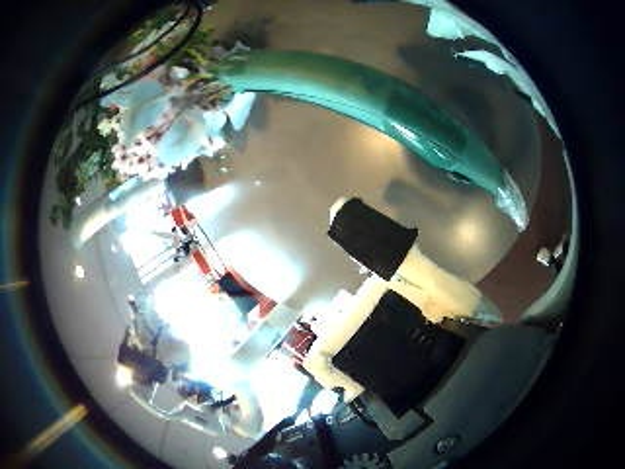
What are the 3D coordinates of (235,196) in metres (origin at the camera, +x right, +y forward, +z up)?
(-0.135, 0.255, 0.064)

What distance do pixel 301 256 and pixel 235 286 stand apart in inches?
44.33

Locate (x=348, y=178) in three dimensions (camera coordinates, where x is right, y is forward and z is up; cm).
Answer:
(3.6, 12.7, 4.7)

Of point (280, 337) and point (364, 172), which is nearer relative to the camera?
point (364, 172)

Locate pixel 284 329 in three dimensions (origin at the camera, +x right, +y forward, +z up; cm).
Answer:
(-8.1, 43.9, -33.0)

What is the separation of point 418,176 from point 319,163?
0.088m

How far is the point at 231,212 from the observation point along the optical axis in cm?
29.6

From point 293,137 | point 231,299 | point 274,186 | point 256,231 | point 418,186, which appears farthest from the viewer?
point 231,299

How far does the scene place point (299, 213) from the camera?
182 mm

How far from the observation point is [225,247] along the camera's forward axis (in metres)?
0.444

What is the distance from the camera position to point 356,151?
11.0cm

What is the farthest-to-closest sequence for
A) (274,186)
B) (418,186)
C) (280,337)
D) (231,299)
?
(231,299), (280,337), (274,186), (418,186)

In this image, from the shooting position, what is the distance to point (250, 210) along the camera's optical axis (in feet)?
0.802

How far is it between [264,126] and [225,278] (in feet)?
4.140

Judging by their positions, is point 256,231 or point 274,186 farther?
point 256,231

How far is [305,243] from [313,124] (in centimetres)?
14.4

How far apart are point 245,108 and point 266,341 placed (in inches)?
22.22

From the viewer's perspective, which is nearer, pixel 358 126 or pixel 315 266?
pixel 358 126

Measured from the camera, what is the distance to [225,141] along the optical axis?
19.8 cm

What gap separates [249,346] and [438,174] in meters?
0.562

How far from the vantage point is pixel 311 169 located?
14.3cm

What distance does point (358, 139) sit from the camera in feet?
0.343

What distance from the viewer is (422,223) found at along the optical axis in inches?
4.14
